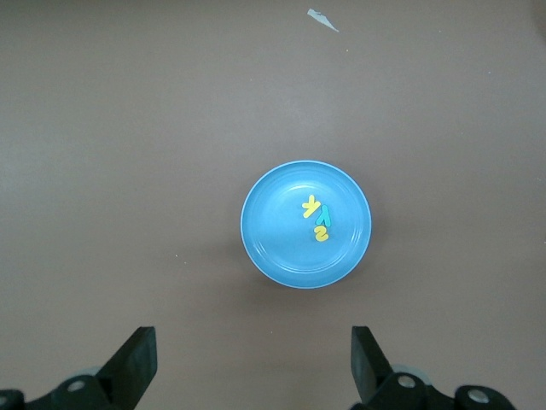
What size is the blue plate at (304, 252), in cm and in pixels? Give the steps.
Actual span ~ 19.6 cm
Edge pixels: (241, 224), (370, 224)
Apparent span = 370 - 241 = 129 px
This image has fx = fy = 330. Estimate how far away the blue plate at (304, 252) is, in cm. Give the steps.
Depth = focal length * actual span / apparent span = 330 * 19.6 / 129 = 50.1 cm
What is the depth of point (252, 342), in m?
0.552
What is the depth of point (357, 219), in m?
0.508
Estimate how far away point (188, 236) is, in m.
0.536
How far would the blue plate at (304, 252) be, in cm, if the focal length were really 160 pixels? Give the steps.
Depth = focal length * actual span / apparent span = 160 * 19.6 / 129 = 24.3 cm
